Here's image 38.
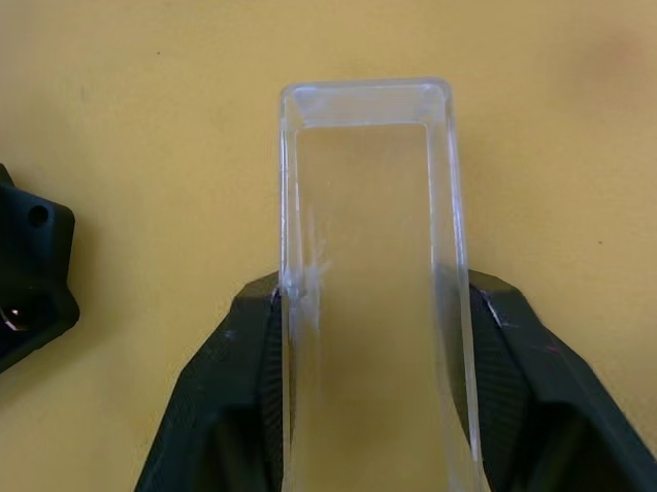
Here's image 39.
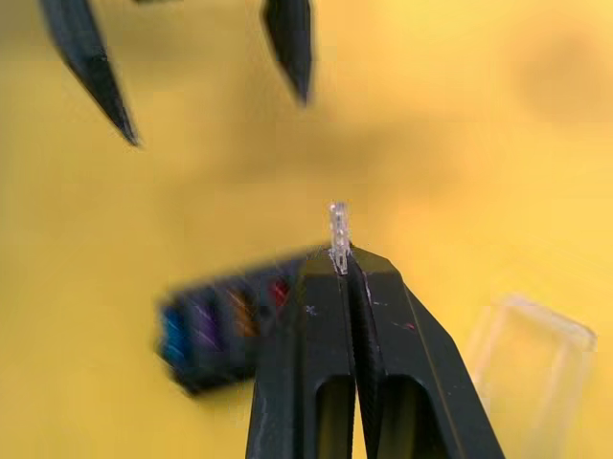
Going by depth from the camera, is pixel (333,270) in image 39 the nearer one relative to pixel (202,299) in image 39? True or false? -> true
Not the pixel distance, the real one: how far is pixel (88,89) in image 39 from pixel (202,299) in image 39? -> ~9.3cm
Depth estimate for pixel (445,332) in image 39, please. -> ~6.7cm
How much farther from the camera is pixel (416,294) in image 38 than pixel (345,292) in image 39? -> 2.8cm
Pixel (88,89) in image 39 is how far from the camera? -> ~11.7cm
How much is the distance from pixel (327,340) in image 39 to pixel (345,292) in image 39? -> ~1.2cm
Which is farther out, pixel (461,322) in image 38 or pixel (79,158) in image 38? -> pixel (79,158) in image 38
